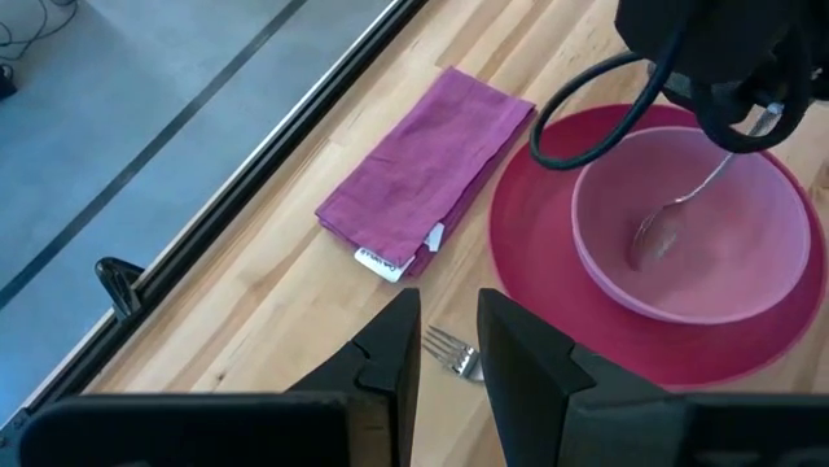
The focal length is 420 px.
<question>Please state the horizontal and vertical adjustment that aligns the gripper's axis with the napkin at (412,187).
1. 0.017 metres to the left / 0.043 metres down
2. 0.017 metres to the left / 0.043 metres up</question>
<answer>1</answer>
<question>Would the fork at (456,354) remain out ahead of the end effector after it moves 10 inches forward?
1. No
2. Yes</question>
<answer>1</answer>
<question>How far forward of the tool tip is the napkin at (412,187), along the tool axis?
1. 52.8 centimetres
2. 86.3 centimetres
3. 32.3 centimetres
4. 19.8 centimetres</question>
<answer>3</answer>
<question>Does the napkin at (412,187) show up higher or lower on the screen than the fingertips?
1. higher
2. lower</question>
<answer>1</answer>
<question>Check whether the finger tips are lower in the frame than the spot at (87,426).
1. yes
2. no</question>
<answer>2</answer>
